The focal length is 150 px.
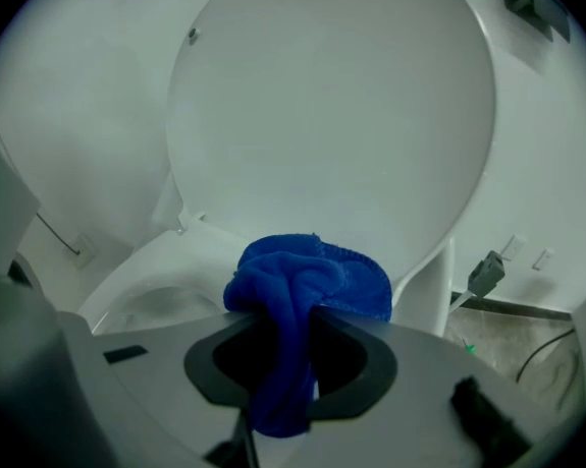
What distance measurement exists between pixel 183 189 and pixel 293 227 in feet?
0.680

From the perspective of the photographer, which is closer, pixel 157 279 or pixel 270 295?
pixel 270 295

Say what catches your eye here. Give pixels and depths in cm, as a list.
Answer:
- cloth [306,281]: 10.0 cm

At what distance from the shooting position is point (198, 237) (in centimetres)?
19.2

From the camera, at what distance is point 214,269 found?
16.0cm

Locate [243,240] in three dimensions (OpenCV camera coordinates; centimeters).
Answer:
(-5.9, 0.8, 17.6)

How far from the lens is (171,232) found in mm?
212

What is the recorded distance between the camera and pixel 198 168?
192 millimetres

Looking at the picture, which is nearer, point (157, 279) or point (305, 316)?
point (305, 316)

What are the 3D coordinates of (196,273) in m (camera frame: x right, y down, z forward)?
(-0.114, 0.047, 0.161)

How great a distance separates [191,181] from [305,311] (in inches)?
9.57

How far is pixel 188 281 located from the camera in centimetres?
16.3

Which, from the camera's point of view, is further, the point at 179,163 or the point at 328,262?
the point at 179,163

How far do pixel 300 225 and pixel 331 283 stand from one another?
6.6 cm

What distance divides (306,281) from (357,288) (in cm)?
4.0

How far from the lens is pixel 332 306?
9.8cm

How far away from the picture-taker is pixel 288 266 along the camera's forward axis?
104mm

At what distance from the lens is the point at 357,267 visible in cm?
10.9
